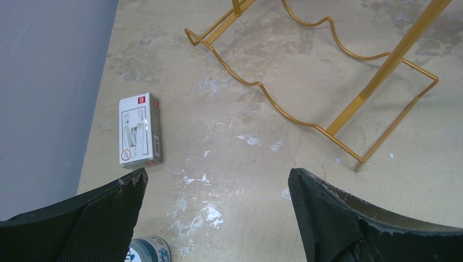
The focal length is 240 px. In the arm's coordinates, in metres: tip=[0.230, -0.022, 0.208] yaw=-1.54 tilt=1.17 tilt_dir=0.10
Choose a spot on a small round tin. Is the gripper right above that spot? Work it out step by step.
Small round tin: at (147, 250)
Going straight down, the gripper lands at: (253, 196)
Offset right in the picture ≈ -0.124 m
Offset up in the picture ≈ -0.066 m
Picture right, in the arm's axes = (cos(yaw), sin(yaw)) = (cos(-1.54), sin(-1.54)) = (0.031, -1.000)
Picture up, in the arm's axes = (-sin(yaw), cos(yaw)) = (1.000, 0.031)
Move = offset right × picture right + offset up × picture up = -0.124 × (0.031, -1.000) + (-0.066) × (1.000, 0.031) = (-0.070, 0.122) m
Target = tip + move = (0.230, -0.022) + (-0.070, 0.122) = (0.160, 0.100) m
Distance to move = √((-0.070)² + 0.122²) = 0.141 m
Lined up (within 0.02 m)? 0.141 ≥ 0.02, so no
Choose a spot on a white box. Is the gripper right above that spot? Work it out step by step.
White box: at (140, 130)
Going straight down, the gripper lands at: (253, 196)
Offset right in the picture ≈ -0.165 m
Offset up in the picture ≈ 0.096 m
Picture right, in the arm's axes = (cos(yaw), sin(yaw)) = (cos(-1.54), sin(-1.54)) = (0.031, -1.000)
Picture up, in the arm's axes = (-sin(yaw), cos(yaw)) = (1.000, 0.031)
Move = offset right × picture right + offset up × picture up = -0.165 × (0.031, -1.000) + 0.096 × (1.000, 0.031) = (0.091, 0.168) m
Target = tip + move = (0.230, -0.022) + (0.091, 0.168) = (0.321, 0.146) m
Distance to move = √(0.091² + 0.168²) = 0.191 m
Lined up (within 0.02 m)? 0.191 ≥ 0.02, so no
